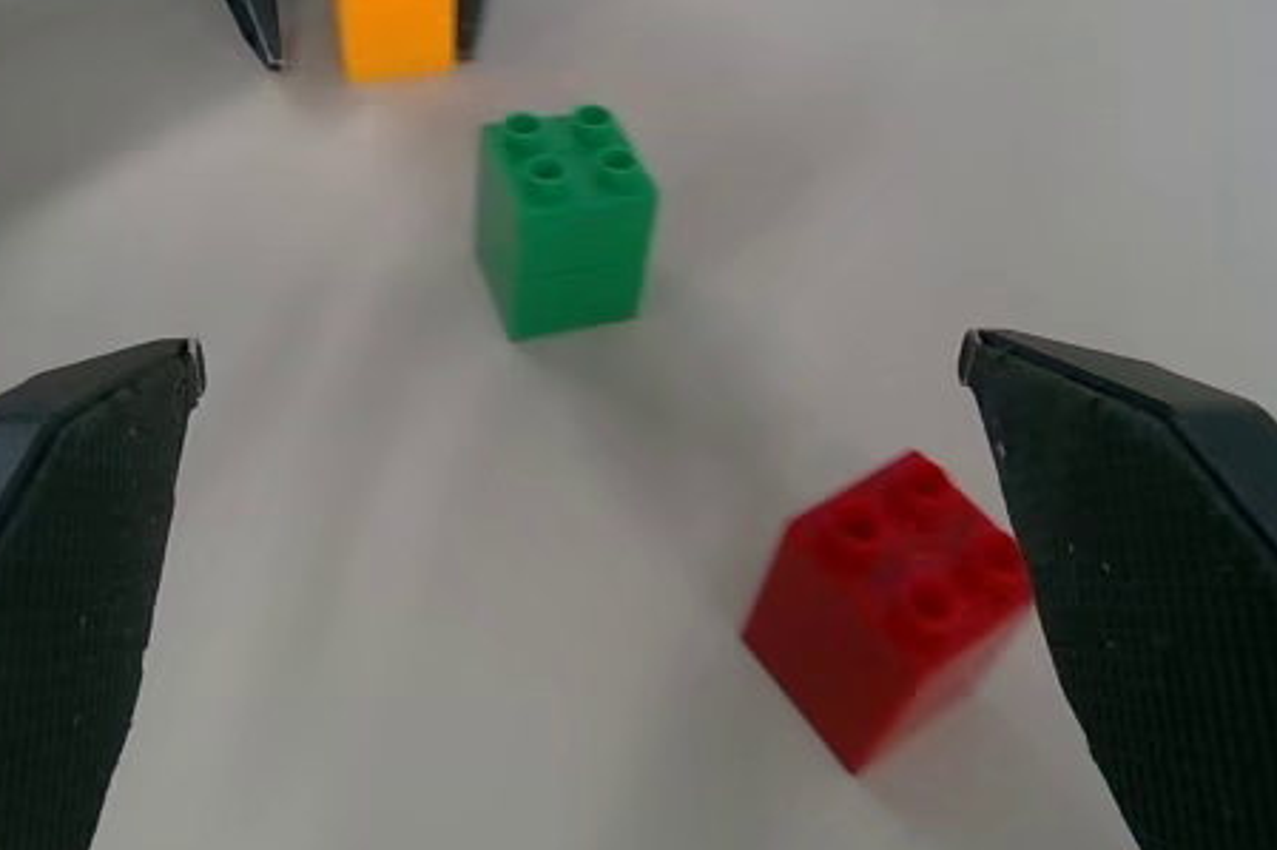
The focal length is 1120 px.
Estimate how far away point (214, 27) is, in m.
0.346
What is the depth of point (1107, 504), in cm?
8.0
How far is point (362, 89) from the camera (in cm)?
32.7
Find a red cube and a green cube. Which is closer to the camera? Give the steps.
Red cube: pixel (897, 584), depth ~ 17.1 cm
Green cube: pixel (567, 200), depth ~ 23.3 cm
Depths: 17.1 < 23.3
Closer to the camera: red cube
